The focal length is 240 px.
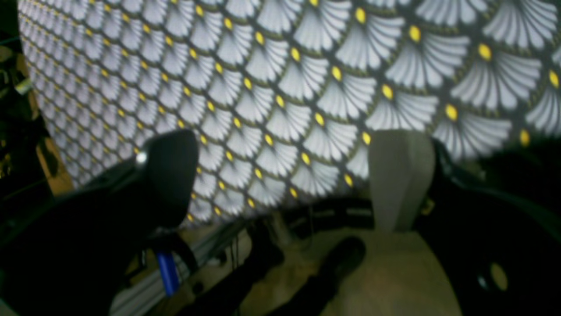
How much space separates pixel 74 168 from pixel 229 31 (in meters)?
0.314

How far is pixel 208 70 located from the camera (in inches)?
6.84

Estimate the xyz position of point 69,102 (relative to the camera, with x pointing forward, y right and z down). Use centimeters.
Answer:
(28.7, -26.4, -7.1)

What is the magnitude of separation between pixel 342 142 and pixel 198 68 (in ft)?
0.398

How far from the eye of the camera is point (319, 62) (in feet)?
0.440

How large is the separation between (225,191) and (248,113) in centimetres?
6.8

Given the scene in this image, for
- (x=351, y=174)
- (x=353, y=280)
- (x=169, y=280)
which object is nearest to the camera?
(x=351, y=174)

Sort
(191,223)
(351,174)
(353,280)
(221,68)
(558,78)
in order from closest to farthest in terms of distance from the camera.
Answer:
(558,78) < (351,174) < (221,68) < (191,223) < (353,280)

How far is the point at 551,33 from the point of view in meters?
0.089

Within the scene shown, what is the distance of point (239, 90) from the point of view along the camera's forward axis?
16.4cm

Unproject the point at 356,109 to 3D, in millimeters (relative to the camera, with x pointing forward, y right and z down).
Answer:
(131, 39, -28)

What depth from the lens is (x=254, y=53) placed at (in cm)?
15.2

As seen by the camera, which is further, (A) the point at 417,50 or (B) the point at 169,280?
(B) the point at 169,280

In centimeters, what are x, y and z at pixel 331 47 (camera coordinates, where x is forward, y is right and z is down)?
(12.9, 2.5, -6.1)

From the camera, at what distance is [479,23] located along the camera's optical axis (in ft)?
0.323

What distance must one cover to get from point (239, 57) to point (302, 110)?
0.186ft

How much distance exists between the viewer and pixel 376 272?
3.186ft

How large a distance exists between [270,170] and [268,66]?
6.8 cm

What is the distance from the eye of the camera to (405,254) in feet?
2.965

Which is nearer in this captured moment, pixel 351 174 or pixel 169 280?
pixel 351 174

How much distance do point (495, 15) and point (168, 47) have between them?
0.204 metres

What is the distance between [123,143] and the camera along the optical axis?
249 mm

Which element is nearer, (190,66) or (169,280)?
(190,66)
